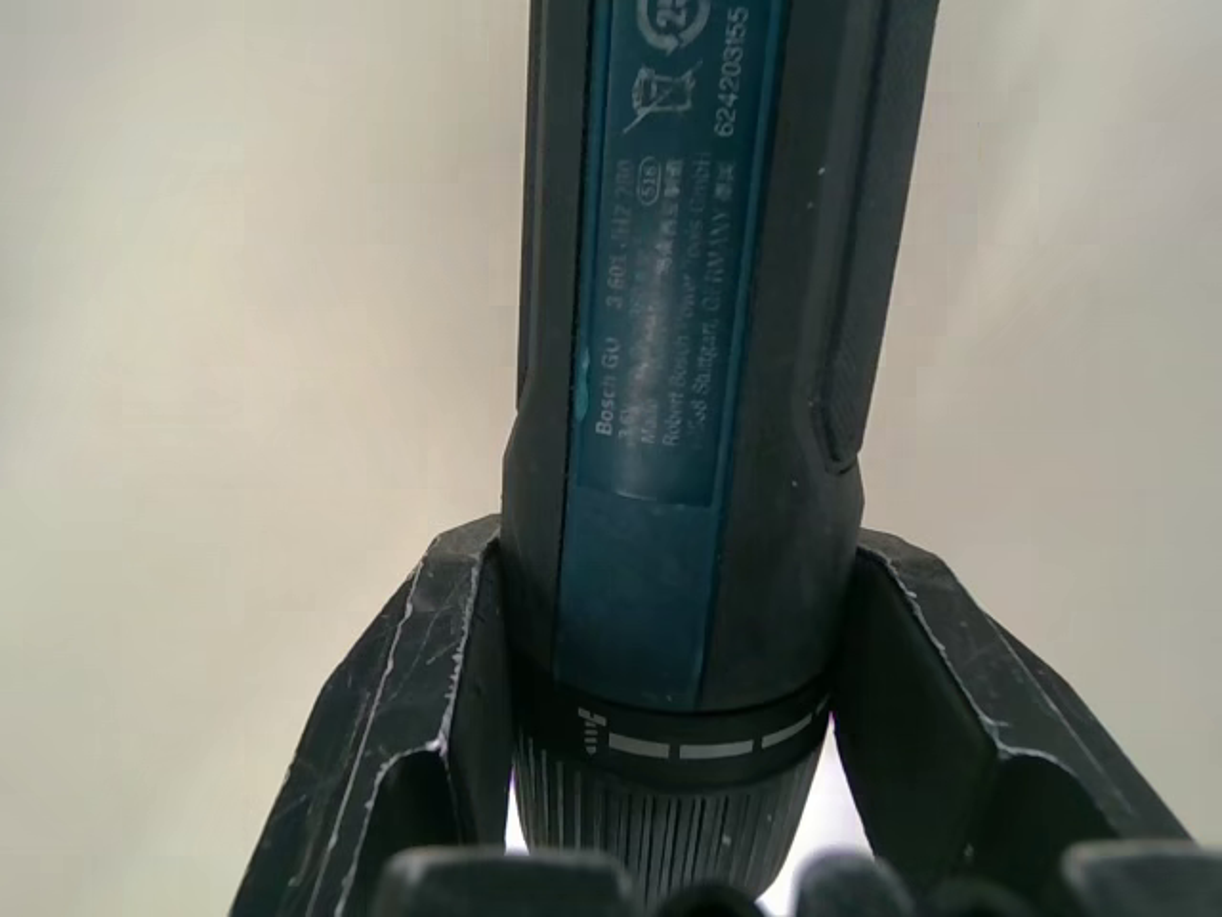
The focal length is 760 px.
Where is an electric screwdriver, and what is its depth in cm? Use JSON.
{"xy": [718, 144], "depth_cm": 5.8}
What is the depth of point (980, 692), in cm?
6.2
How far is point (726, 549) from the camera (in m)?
0.066
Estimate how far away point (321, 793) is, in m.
0.056
